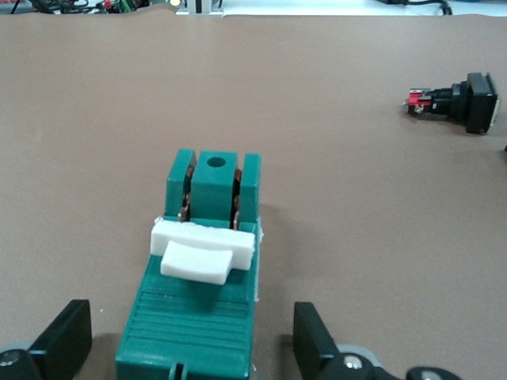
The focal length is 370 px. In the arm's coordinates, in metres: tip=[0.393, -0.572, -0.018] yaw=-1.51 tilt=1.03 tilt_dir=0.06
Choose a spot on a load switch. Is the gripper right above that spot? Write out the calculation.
Load switch: at (192, 325)
Spot straight below the gripper: (191, 325)
Gap right in the picture ≈ 0.004 m
Gap up in the picture ≈ -0.024 m
Picture right, in the arm's axes = (cos(yaw), sin(yaw)) = (cos(-1.51), sin(-1.51)) = (0.061, -0.998)
Picture up, in the arm's axes = (-sin(yaw), cos(yaw)) = (0.998, 0.061)
Move = gap right · picture right + gap up · picture up = 0.004 · (0.061, -0.998) + (-0.024) · (0.998, 0.061) = (-0.024, -0.005) m
Target = tip + move = (0.393, -0.572) + (-0.024, -0.005) = (0.369, -0.577) m
Length of the move = √((-0.024)² + (-0.005)²) = 0.025 m
Lined up (within 0.02 m)? 0.025 ≥ 0.02, so no
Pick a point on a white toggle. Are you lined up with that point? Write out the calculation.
White toggle: at (196, 254)
Spot straight below the gripper: (191, 325)
Gap right in the picture ≈ 0.005 m
Gap up in the picture ≈ -0.006 m (measured parallel to the ground, though from here the point appears above the landing spot)
Picture right, in the arm's axes = (cos(yaw), sin(yaw)) = (cos(-1.51), sin(-1.51)) = (0.061, -0.998)
Picture up, in the arm's axes = (-sin(yaw), cos(yaw)) = (0.998, 0.061)
Move = gap right · picture right + gap up · picture up = 0.005 · (0.061, -0.998) + (-0.006) · (0.998, 0.061) = (-0.006, -0.005) m
Target = tip + move = (0.393, -0.572) + (-0.006, -0.005) = (0.387, -0.577) m
Length of the move = √((-0.006)² + (-0.005)²) = 0.008 m
Lined up (within 0.02 m)? 0.008 < 0.02, so yes
